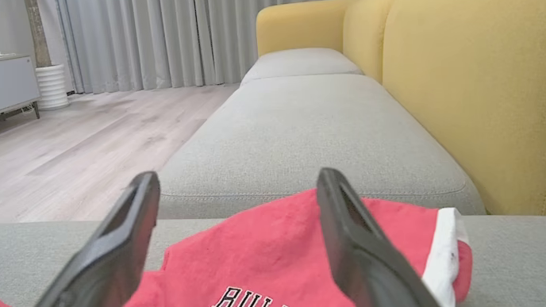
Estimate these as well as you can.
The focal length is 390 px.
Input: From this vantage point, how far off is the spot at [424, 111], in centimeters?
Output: 103
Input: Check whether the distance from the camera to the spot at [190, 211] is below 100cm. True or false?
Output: True
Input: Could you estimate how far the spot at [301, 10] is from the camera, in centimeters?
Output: 274
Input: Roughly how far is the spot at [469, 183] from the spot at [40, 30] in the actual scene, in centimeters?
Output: 341
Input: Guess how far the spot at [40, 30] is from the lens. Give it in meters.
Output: 3.01
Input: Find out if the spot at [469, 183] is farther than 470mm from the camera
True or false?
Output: True
